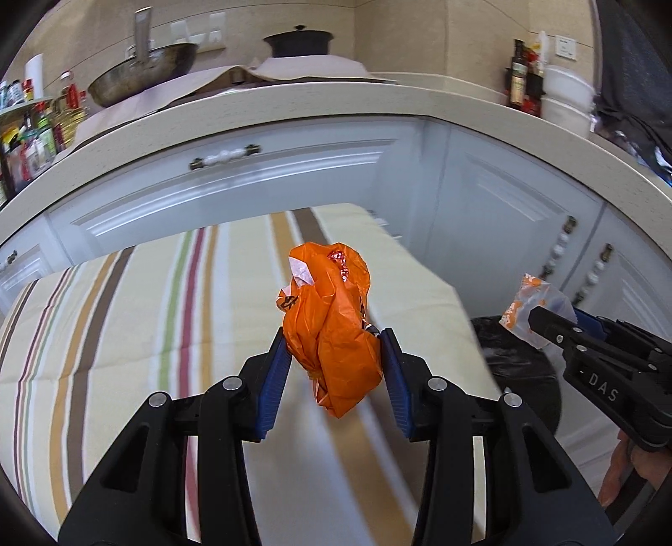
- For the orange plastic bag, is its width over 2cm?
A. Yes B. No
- A.
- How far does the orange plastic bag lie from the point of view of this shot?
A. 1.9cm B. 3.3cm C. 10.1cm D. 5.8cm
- C.
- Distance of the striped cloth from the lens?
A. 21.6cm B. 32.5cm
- A.
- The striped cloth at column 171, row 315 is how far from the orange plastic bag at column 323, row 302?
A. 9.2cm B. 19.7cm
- B.
